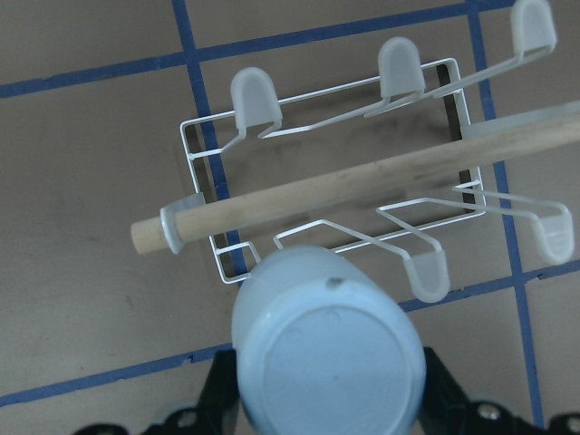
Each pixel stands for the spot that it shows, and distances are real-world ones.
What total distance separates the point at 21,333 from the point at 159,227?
0.832 feet

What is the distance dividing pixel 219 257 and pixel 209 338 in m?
0.071

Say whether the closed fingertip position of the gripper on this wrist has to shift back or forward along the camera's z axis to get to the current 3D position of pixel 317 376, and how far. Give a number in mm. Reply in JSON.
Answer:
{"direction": "back", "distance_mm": 26}

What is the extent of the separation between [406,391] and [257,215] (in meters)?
0.087

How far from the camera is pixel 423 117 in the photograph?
0.358 m

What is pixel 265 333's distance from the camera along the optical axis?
13.2 cm

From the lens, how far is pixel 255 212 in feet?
0.575

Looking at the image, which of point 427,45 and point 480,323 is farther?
point 480,323

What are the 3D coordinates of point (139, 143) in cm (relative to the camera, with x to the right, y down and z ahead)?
(-12.5, -5.7, 33.5)

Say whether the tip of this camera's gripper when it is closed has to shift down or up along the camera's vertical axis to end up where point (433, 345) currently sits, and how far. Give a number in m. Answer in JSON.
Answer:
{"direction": "down", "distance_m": 0.058}

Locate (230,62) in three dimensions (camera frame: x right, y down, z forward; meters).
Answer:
(-0.052, -0.123, 0.337)

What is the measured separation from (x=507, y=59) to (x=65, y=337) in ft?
1.447

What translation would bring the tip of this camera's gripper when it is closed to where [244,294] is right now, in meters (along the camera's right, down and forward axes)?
(-0.033, -0.025, 0.026)

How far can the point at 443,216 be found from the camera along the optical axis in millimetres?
366

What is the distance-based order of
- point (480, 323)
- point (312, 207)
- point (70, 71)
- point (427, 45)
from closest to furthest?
point (312, 207) < point (70, 71) < point (427, 45) < point (480, 323)

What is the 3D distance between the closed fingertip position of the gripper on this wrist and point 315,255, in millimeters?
53

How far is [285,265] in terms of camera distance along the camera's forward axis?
0.170m

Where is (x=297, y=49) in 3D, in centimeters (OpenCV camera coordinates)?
(0.2, -13.5, 34.2)

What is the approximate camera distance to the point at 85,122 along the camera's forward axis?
0.330 m

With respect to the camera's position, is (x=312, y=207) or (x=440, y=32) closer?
(x=312, y=207)

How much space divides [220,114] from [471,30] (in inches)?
8.83

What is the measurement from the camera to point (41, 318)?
33.9cm

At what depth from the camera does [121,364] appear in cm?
34.9

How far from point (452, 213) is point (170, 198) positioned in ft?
0.790

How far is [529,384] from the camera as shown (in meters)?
0.389

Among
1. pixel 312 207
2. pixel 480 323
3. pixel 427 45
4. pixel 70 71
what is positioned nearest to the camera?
pixel 312 207

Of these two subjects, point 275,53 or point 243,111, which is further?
point 275,53
